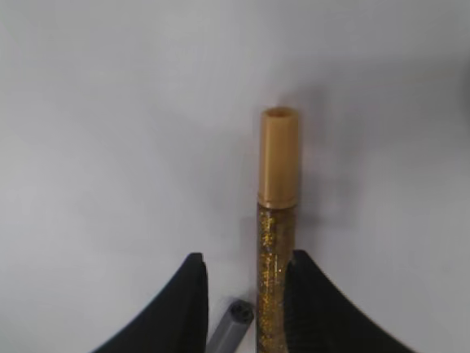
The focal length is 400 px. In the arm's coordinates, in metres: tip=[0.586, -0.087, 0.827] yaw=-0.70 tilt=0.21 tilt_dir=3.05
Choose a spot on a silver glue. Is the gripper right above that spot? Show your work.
Silver glue: at (227, 329)
Where the gripper would land: (254, 215)
Gap right in the image ≈ -0.010 m
Gap up in the image ≈ -0.055 m
Image right, in the arm's axes = (cos(yaw), sin(yaw)) = (cos(-0.70), sin(-0.70)) = (0.765, -0.644)
Image up, in the arm's axes = (-sin(yaw), cos(yaw)) = (0.644, 0.765)
Move = gap right * image right + gap up * image up = -0.010 * (0.765, -0.644) + (-0.055) * (0.644, 0.765) = (-0.043, -0.036) m
Goal = tip + move = (0.586, -0.087) + (-0.043, -0.036) = (0.543, -0.123) m
Distance to move = sqrt((-0.043)^2 + (-0.036)^2) = 0.056 m
Lined up (within 0.02 m)? 0.056 >= 0.02, so no
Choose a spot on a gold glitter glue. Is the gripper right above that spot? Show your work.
Gold glitter glue: at (274, 244)
Where the gripper would land: (254, 215)
Gap right in the image ≈ 0.008 m
Gap up in the image ≈ -0.009 m
Image right, in the arm's axes = (cos(yaw), sin(yaw)) = (cos(-0.70), sin(-0.70)) = (0.765, -0.644)
Image up, in the arm's axes = (-sin(yaw), cos(yaw)) = (0.644, 0.765)
Move = gap right * image right + gap up * image up = 0.008 * (0.765, -0.644) + (-0.009) * (0.644, 0.765) = (0.000, -0.012) m
Goal = tip + move = (0.586, -0.087) + (0.000, -0.012) = (0.586, -0.099) m
Distance to move = sqrt(0.000^2 + (-0.012)^2) = 0.012 m
Lined up (within 0.02 m)? 0.012 < 0.02, so yes
